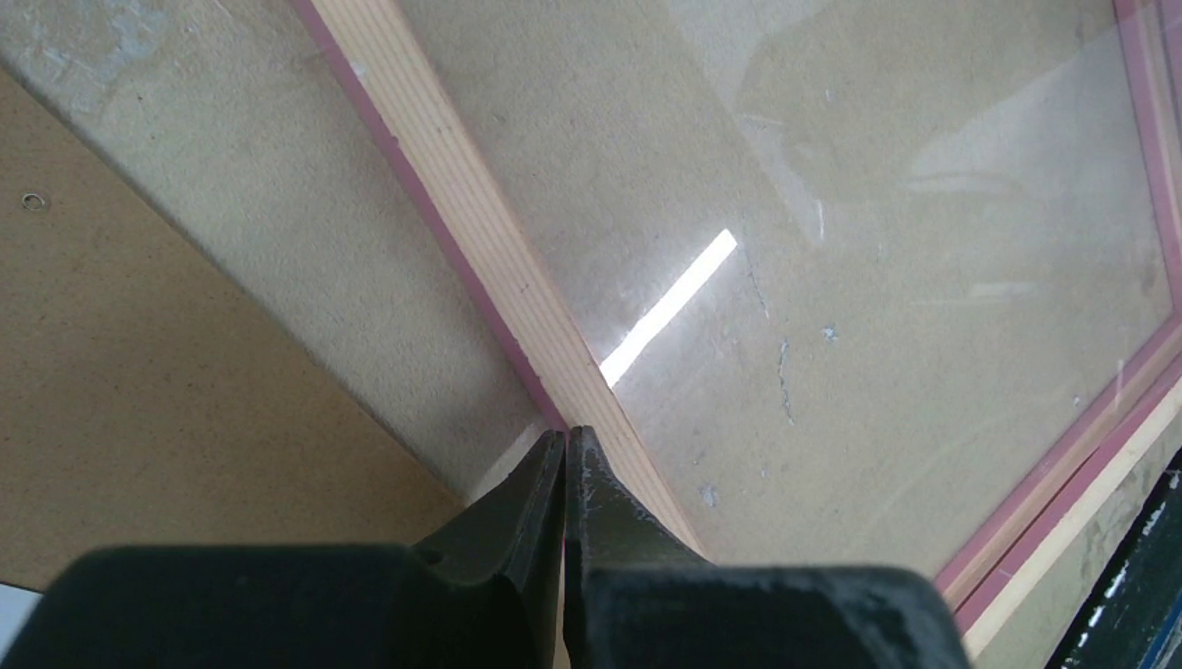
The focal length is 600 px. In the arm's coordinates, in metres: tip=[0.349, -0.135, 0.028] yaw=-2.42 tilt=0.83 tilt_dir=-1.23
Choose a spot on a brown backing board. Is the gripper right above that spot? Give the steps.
Brown backing board: pixel (186, 438)
Spot straight below the gripper: (544, 425)
Error right in the picture ≈ -0.082 m
Error up in the picture ≈ 0.005 m (as if seen from straight overhead; perspective puts the point's pixel below the landing spot)
Picture right, in the arm's axes = (cos(yaw), sin(yaw)) = (cos(-2.42), sin(-2.42)) = (-0.751, -0.661)
Picture up, in the arm's axes = (-sin(yaw), cos(yaw)) = (0.661, -0.751)
Move = error right × picture right + error up × picture up = -0.082 × (-0.751, -0.661) + 0.005 × (0.661, -0.751) = (0.065, 0.050) m
New position = tip + move = (0.349, -0.135) + (0.065, 0.050) = (0.414, -0.085) m
Distance to move = √(0.065² + 0.050²) = 0.082 m
Lined up (within 0.02 m)? 0.082 ≥ 0.02, so no
